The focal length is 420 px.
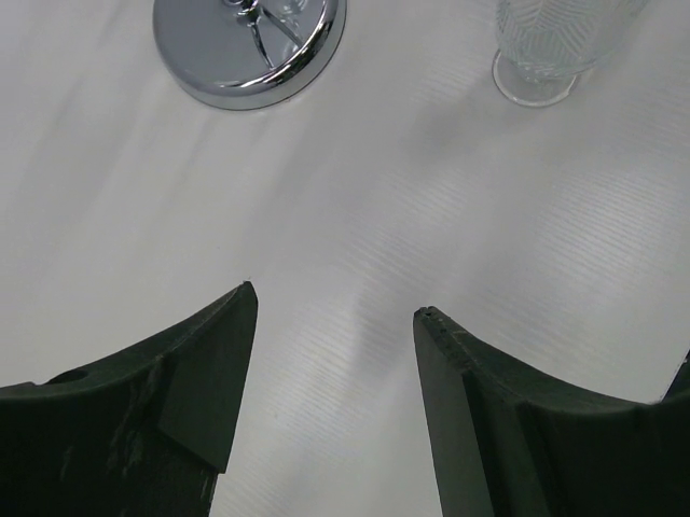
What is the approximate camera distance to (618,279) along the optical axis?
0.839 ft

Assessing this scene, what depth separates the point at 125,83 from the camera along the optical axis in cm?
33.2

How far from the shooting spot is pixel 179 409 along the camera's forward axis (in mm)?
92

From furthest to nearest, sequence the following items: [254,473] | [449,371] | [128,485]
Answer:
[254,473], [449,371], [128,485]

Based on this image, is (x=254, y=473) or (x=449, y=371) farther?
(x=254, y=473)

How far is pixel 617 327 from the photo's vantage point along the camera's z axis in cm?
25.2

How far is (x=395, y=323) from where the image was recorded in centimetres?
27.4

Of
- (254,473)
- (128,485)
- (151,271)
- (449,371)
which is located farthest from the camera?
(151,271)

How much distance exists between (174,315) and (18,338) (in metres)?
0.13

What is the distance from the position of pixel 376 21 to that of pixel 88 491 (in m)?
0.33

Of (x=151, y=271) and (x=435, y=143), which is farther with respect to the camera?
(x=151, y=271)

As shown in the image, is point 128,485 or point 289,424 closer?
point 128,485

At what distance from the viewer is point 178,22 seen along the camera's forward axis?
30.7cm

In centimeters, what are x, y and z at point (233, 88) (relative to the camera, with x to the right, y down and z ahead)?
(-8.1, -12.4, 29.7)

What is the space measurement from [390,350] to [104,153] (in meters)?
0.27

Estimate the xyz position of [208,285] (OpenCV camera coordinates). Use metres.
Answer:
(-0.099, 0.016, 0.299)

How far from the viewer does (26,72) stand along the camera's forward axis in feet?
1.15

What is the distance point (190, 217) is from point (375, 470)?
21.6cm

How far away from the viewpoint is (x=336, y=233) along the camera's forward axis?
0.29 meters

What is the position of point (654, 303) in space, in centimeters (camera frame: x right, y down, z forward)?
(18.5, 2.4, 25.1)

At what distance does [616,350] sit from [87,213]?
1.246 feet

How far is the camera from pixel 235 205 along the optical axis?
303mm

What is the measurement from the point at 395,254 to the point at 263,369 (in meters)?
0.12
